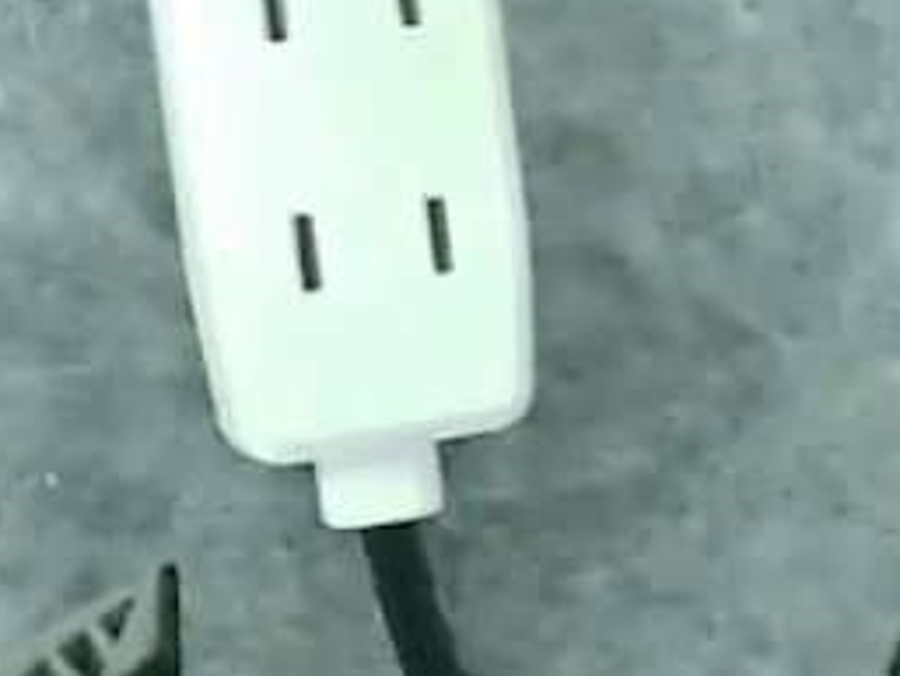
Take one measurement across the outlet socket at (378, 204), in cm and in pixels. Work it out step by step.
True size ≈ 3.1 cm
Opposite edges: (179, 230), (523, 186)
Apparent size = √((523 - 179)² + (230 - 186)²) = 347 px
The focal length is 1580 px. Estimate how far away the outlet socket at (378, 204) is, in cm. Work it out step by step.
Depth = focal length × true size / apparent size = 1580 × 3.1 / 347 = 14.1 cm
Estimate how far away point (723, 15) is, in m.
0.169
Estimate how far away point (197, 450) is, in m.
0.157
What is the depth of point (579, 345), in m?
0.165
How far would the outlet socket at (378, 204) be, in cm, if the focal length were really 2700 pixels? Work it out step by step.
Depth = focal length × true size / apparent size = 2700 × 3.1 / 347 = 24.1 cm
